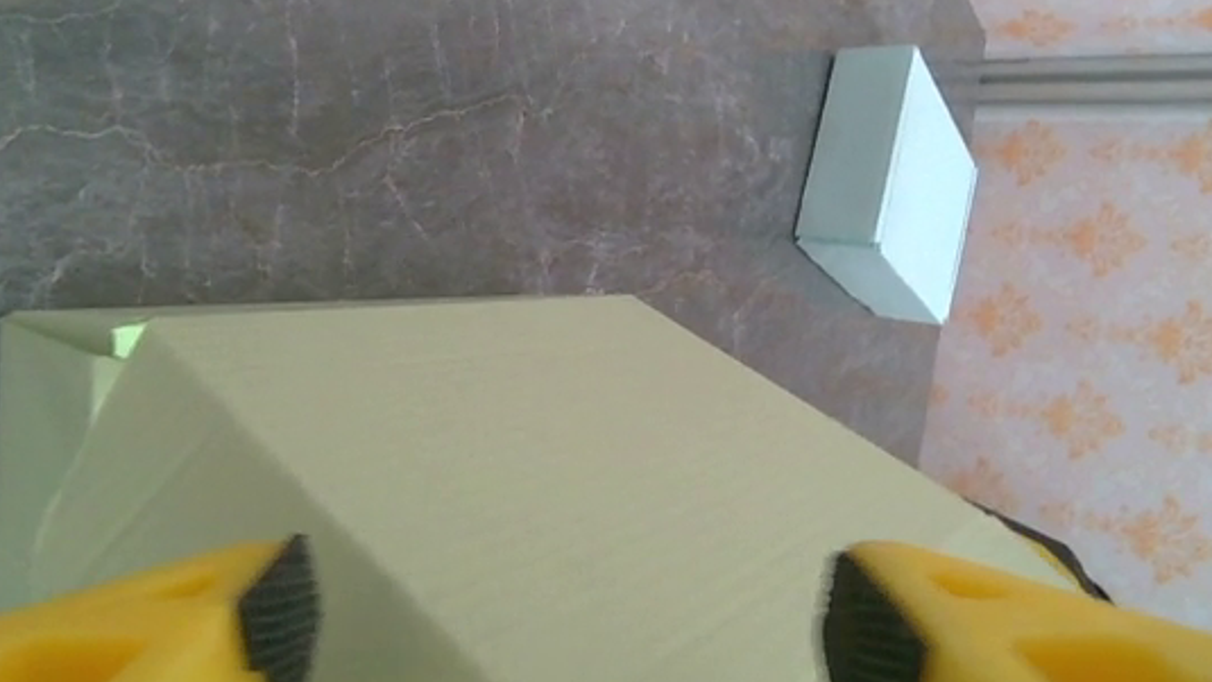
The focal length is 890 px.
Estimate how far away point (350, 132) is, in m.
0.215
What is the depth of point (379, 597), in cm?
10.7
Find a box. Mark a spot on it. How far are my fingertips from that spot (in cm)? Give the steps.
Where the fingertips would meet: at (568, 581), depth ≈ 9.4 cm
Box: at (893, 171), depth ≈ 41.9 cm
Ahead = object depth − fingertip depth = 41.9 − 9.4 = 32.5 cm
Right of the fingertips ≈ 15.7 cm
Down from the fingertips ≈ -7.3 cm
Total distance = √(ahead² + right² + down²) = √(32.5² + 15.7² + (-7.3)²) = 36.8 cm
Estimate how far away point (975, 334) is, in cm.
71.5
